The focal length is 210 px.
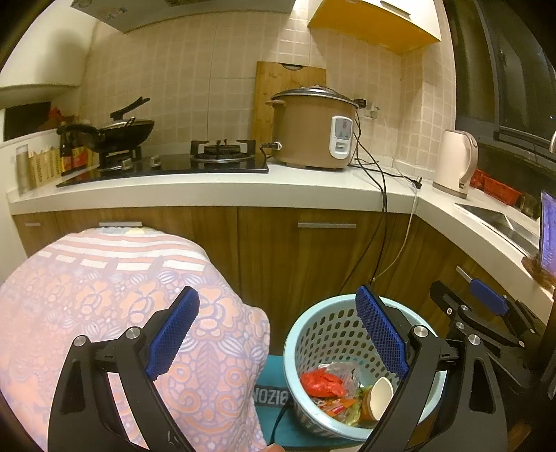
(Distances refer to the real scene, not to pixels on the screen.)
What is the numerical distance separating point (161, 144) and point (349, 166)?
84.1 cm

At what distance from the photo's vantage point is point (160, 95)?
743 millimetres

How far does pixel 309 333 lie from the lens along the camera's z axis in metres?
0.340

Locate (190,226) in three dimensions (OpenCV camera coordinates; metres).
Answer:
(-0.193, -0.010, 0.449)

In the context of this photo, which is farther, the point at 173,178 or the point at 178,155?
the point at 178,155

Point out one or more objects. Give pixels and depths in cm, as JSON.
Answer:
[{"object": "pale blue basket", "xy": [309, 323], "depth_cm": 32.6}, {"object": "patterned pink cloth", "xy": [104, 306], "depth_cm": 21.9}]

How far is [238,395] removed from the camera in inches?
6.57

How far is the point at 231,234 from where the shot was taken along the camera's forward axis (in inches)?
18.45

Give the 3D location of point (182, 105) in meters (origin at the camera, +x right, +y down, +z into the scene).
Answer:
(-0.437, -0.575, 0.786)

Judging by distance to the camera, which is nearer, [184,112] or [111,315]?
[111,315]

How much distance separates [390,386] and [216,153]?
767 millimetres

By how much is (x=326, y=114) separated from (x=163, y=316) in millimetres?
575

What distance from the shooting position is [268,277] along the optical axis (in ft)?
1.756

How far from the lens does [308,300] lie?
585mm

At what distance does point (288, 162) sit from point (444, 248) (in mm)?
475

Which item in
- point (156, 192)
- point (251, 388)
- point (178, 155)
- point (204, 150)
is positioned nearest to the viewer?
point (251, 388)

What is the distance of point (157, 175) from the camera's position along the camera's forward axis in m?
0.448

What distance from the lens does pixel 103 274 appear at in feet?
0.897
